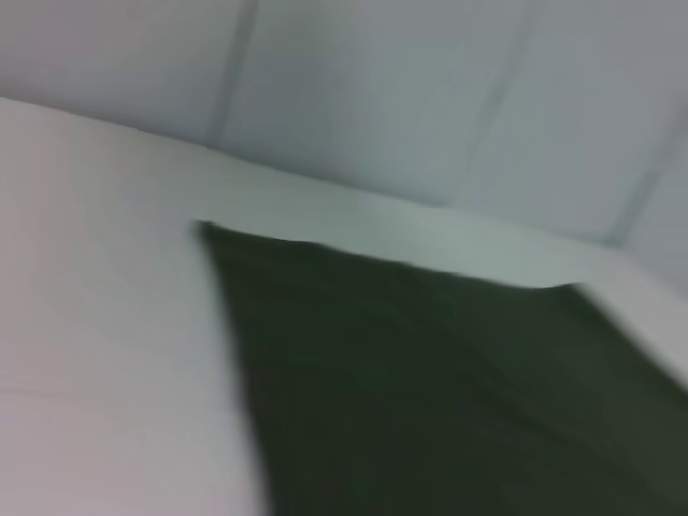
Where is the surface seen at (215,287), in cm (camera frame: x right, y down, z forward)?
(-10.0, 2.1, 53.7)

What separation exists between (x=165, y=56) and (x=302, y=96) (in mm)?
188

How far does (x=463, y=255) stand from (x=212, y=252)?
400 mm

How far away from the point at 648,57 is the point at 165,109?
0.766 metres

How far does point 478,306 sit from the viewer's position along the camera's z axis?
714mm

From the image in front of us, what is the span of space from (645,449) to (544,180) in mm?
643

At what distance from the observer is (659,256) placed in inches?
44.19

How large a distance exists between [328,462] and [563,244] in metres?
0.889

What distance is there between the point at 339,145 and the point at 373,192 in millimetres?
98

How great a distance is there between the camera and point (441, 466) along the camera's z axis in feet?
1.373

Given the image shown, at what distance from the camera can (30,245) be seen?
1.628 ft

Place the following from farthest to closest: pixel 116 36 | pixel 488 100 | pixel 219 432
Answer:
pixel 488 100 > pixel 116 36 > pixel 219 432

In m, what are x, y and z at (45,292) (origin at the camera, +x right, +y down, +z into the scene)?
(-0.195, 0.021, 0.444)

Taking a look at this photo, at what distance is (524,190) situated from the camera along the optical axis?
1104 millimetres

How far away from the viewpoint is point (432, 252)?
846 millimetres

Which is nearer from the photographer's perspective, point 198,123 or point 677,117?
point 198,123

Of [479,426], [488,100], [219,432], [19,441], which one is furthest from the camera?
[488,100]

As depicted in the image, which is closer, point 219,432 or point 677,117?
point 219,432

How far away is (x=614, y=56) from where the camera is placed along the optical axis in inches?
40.94

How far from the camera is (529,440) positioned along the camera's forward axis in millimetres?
490

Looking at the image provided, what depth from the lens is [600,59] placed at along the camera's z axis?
103.3cm

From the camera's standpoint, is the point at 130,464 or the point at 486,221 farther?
the point at 486,221

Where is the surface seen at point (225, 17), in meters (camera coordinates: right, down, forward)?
(-0.141, -0.310, 0.833)
